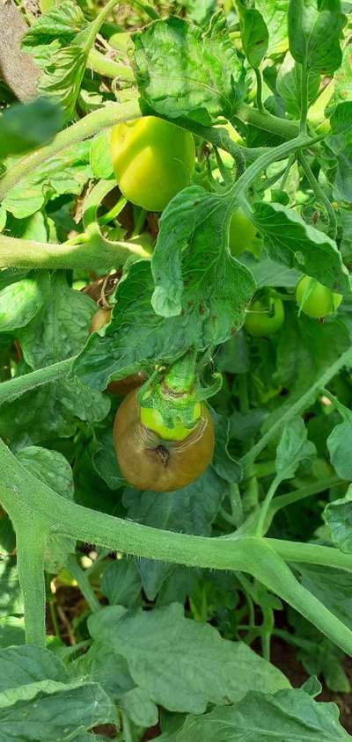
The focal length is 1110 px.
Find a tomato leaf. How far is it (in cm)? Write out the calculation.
Location: (183, 663)
Edges: (88, 624), (275, 691)
Apparent span = √((275 − 88)² + (691 − 624)²) = 199 px
True span ≈ 11.8 cm
Distance = focal length × true span ÷ apparent span = 1110 × 11.8 ÷ 199 = 65.8 cm
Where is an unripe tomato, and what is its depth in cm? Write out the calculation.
Location: (159, 452)
Edges: (113, 438), (209, 463)
Apparent span = √((209 − 113)² + (463 − 438)²) = 99 px
True span ≈ 5.3 cm
Distance = focal length × true span ÷ apparent span = 1110 × 5.3 ÷ 99 = 59.4 cm
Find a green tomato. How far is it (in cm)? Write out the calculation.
Location: (151, 161)
Edges: (143, 118), (162, 210)
Apparent span = √((162 − 143)² + (210 − 118)²) = 94 px
True span ≈ 4.7 cm
Distance = focal length × true span ÷ apparent span = 1110 × 4.7 ÷ 94 = 55.5 cm
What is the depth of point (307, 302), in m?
0.599
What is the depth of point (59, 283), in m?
0.651
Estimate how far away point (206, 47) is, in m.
0.505
